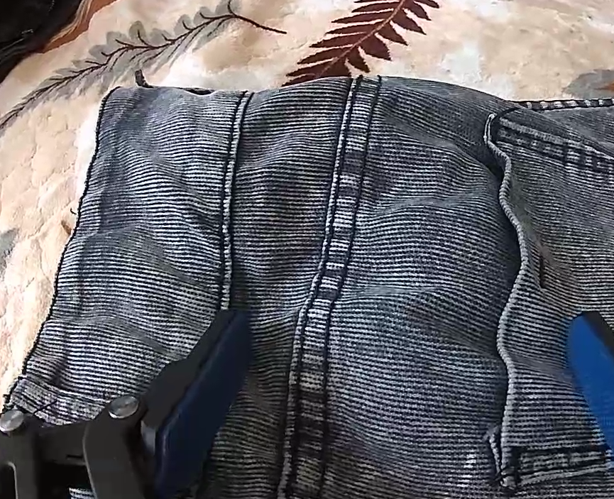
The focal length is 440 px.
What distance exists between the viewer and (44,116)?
0.236 metres

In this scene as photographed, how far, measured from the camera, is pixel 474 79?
8.14 inches

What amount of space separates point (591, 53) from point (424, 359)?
0.785 feet

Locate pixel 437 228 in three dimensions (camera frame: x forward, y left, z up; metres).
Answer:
(0.110, -0.034, 0.005)

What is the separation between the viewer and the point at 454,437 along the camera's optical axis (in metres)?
0.089

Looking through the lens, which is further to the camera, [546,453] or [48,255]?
[48,255]

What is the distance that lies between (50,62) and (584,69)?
1.246 ft

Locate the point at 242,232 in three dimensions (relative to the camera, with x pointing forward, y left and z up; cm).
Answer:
(12.7, 1.9, 0.5)

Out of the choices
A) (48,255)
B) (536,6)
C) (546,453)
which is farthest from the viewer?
(536,6)

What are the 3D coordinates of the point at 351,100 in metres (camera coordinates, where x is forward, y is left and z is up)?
(0.138, -0.014, 0.049)

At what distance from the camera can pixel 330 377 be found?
4.11 inches

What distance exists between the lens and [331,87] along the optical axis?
0.141 m

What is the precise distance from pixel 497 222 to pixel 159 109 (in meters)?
0.125

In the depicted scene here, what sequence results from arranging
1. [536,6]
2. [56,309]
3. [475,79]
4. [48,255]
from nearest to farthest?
[56,309]
[48,255]
[475,79]
[536,6]

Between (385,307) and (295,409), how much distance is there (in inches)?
1.35

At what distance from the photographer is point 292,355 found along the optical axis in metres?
0.110

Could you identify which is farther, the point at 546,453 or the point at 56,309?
the point at 56,309

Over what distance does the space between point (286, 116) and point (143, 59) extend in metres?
0.166

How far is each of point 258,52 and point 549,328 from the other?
21.5 cm

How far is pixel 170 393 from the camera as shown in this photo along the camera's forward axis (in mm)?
81

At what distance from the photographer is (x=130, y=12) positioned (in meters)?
0.278

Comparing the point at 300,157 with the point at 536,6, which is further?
the point at 536,6

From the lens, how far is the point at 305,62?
230 millimetres
